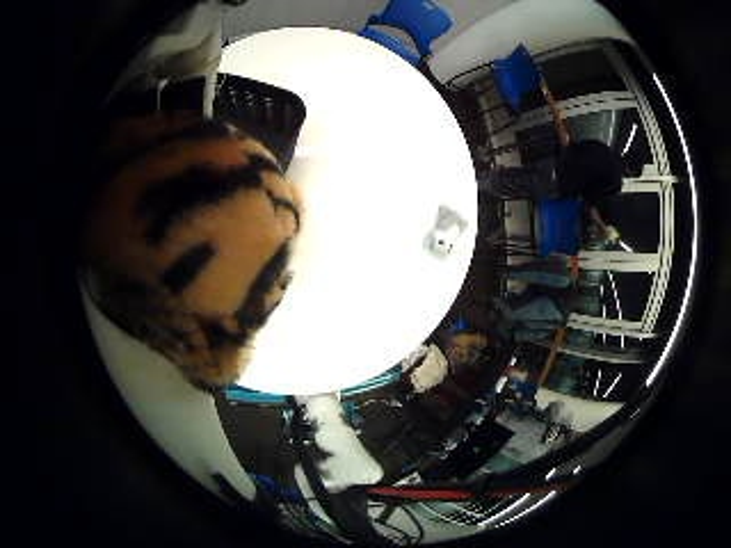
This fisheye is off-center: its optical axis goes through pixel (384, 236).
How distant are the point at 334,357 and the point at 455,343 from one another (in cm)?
108.9

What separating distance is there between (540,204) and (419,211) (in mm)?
1412

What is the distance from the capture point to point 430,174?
0.479 m

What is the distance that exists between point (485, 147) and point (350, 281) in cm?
244.0

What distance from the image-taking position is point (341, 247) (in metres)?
0.359

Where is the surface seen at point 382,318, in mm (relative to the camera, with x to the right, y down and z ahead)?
(-11, 219, 408)

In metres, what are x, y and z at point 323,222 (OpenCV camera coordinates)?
(-0.132, -0.021, 0.340)

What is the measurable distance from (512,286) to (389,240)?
8.900 feet

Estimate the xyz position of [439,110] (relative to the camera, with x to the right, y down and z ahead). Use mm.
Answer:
(187, -432, 508)

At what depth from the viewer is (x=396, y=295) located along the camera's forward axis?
42.7 cm

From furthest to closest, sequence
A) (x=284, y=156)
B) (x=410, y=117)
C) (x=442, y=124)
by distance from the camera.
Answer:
1. (x=442, y=124)
2. (x=410, y=117)
3. (x=284, y=156)

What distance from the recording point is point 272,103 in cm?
20.3

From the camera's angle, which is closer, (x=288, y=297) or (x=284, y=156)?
(x=284, y=156)

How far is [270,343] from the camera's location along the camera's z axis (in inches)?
10.87

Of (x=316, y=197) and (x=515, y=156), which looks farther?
(x=515, y=156)

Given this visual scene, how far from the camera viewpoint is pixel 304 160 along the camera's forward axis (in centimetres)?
31.7

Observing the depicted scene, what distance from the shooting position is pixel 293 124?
24.8 centimetres

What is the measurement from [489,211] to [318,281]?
2.298m

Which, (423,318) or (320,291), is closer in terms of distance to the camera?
(320,291)

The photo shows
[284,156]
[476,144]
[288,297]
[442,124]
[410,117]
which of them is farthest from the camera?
[476,144]

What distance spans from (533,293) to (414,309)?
54.50 inches

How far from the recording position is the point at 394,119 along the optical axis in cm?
41.8

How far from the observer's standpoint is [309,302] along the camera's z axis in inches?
12.78
